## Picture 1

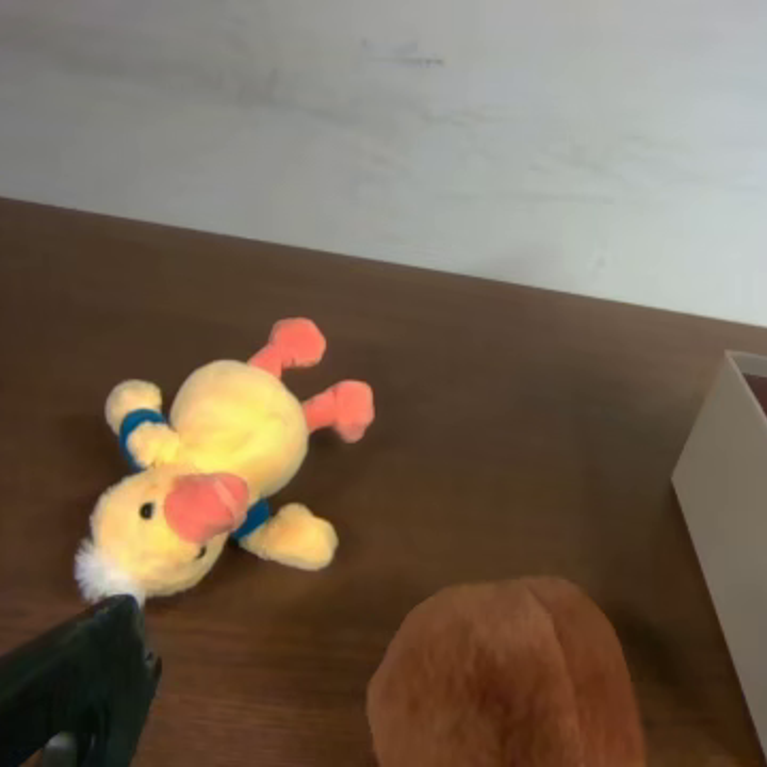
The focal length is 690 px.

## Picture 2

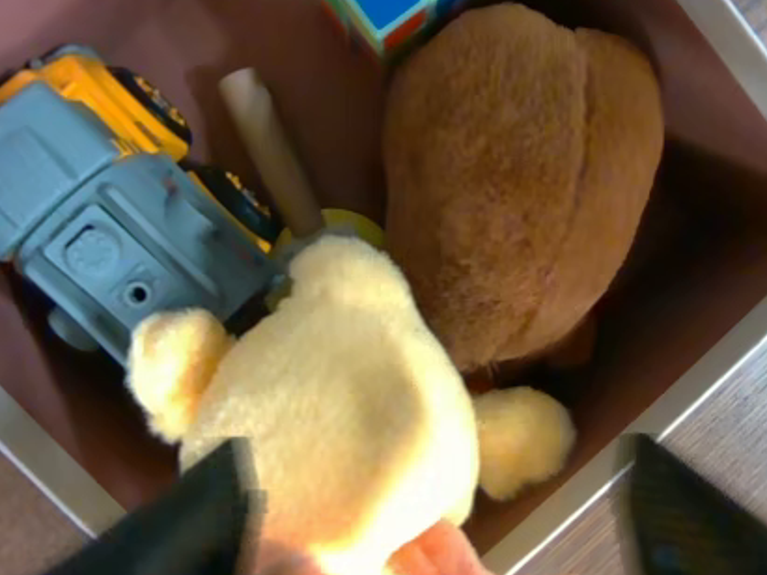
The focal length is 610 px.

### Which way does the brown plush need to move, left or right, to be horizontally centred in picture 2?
left

